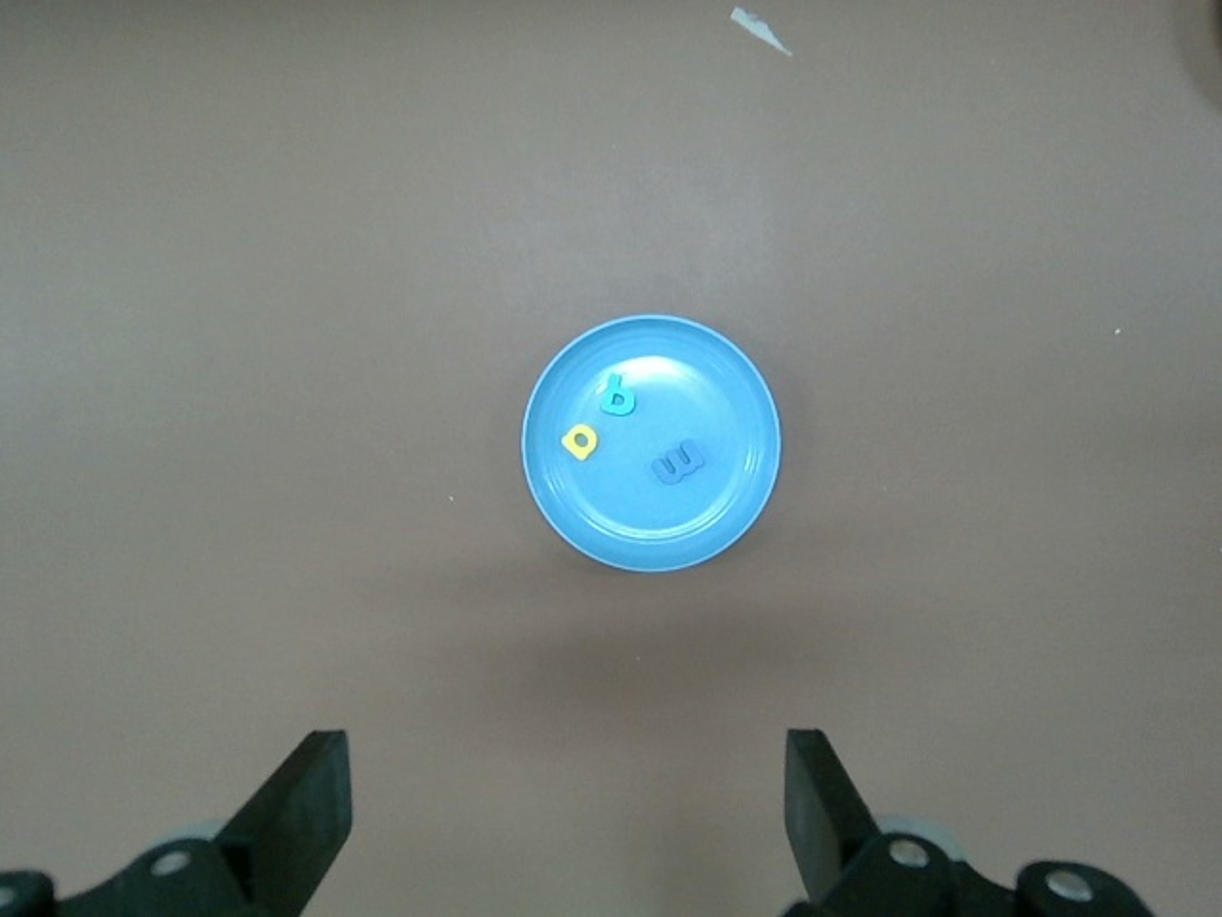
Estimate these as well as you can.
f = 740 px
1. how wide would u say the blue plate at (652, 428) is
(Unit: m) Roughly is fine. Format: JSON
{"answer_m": 0.20}
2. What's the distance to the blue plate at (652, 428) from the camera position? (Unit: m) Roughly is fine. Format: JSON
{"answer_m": 0.58}
